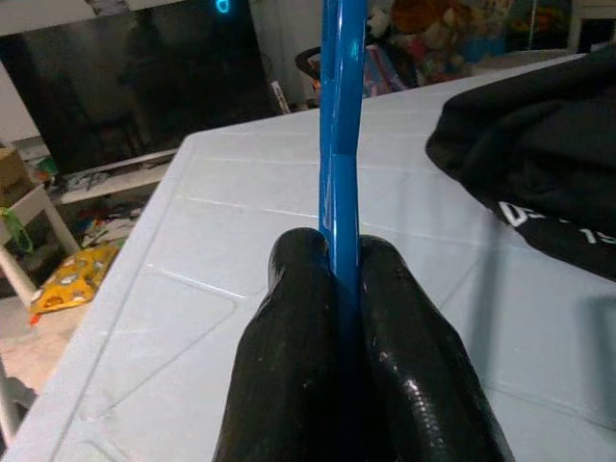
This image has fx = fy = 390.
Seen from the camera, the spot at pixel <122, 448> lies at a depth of 18 cm.
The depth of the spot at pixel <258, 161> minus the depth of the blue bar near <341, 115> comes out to 39 cm.
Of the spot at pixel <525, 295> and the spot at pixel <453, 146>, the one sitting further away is the spot at pixel <453, 146>.
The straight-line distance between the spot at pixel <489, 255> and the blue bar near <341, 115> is 20 cm.
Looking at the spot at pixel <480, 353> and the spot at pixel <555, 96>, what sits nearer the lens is the spot at pixel <480, 353>.
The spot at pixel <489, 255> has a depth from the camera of 25 cm.
